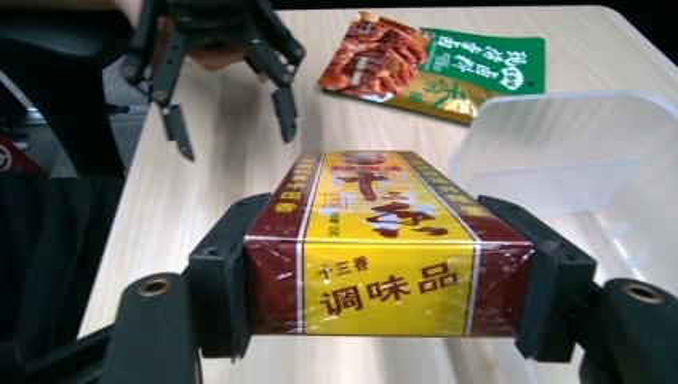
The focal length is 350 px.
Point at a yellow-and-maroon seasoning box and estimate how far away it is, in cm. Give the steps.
Location: (384, 258)
Opposite edges: (245, 243), (531, 243)
Size in the image = 531 - 245 = 286 px
Real size ~ 5.6 cm
Distance = focal length * real size / size in the image = 350 * 5.6 / 286 = 6.9 cm
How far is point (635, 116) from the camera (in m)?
0.24
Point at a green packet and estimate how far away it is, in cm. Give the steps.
Location: (432, 71)
Opposite edges: (335, 55), (544, 86)
Size in the image = sqrt((544 - 335)**2 + (86 - 55)**2) = 211 px
Real size ~ 22.9 cm
Distance = focal length * real size / size in the image = 350 * 22.9 / 211 = 38.0 cm
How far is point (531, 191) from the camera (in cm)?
24.9
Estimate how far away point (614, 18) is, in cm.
47.9
